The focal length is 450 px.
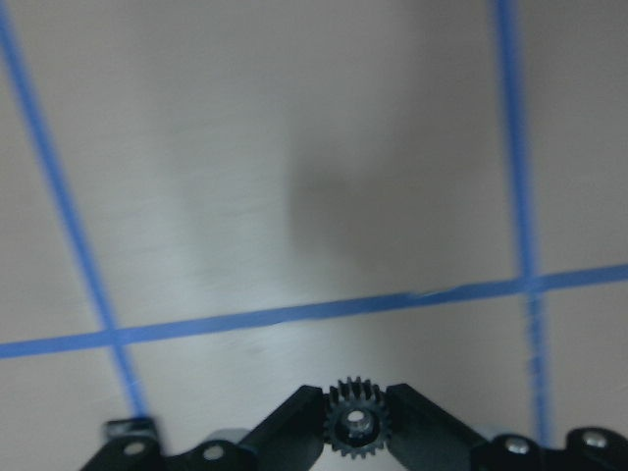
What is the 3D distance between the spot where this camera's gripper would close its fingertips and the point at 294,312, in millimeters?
102

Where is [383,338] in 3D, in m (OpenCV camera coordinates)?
(0.038, 0.058, 0.262)

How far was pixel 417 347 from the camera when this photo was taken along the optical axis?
264 mm

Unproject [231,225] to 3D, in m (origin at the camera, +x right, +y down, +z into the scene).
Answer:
(-0.046, -0.007, 0.245)

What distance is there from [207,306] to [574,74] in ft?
0.737

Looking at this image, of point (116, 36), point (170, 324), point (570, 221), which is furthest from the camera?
point (170, 324)

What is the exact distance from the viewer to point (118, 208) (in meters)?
0.243

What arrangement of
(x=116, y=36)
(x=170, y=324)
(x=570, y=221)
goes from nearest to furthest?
1. (x=116, y=36)
2. (x=570, y=221)
3. (x=170, y=324)

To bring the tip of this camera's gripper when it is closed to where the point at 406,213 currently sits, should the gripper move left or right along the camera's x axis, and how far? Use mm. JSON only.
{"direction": "right", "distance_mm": 35}

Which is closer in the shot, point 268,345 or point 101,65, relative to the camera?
point 101,65

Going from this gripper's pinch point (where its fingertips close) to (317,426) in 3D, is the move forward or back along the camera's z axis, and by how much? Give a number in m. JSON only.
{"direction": "back", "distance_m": 0.027}

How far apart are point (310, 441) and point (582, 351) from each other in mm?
207

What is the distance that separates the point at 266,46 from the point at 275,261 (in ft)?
0.360

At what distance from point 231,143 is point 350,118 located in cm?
6.2

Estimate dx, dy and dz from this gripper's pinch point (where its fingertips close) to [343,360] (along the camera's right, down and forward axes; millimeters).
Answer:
(4, 15, 107)

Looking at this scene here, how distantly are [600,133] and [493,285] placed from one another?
0.306ft

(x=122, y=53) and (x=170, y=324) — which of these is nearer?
(x=122, y=53)

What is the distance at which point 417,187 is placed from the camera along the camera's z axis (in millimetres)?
237

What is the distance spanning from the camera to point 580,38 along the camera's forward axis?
0.215 meters

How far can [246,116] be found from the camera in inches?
8.99

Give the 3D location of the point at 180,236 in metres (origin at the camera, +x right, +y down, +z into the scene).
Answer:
(-0.074, 0.000, 0.247)

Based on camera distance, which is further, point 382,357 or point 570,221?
point 382,357

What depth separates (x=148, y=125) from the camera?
9.07 inches

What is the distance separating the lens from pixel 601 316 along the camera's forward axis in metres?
0.256

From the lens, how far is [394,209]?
241 millimetres

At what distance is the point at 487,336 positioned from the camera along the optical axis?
0.856ft

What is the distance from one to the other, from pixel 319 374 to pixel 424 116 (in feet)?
0.514
